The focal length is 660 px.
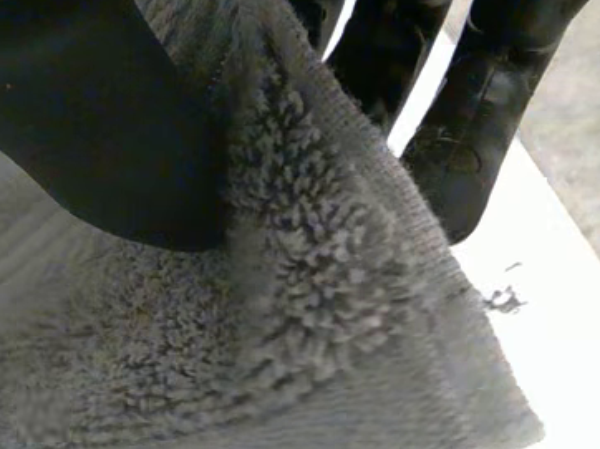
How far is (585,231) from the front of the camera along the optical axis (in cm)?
68.5

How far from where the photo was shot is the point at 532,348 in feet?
1.704

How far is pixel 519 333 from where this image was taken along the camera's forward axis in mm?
514

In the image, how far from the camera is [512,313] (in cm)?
51.8

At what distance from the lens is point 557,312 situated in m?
0.576

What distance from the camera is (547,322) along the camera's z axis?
21.81 inches
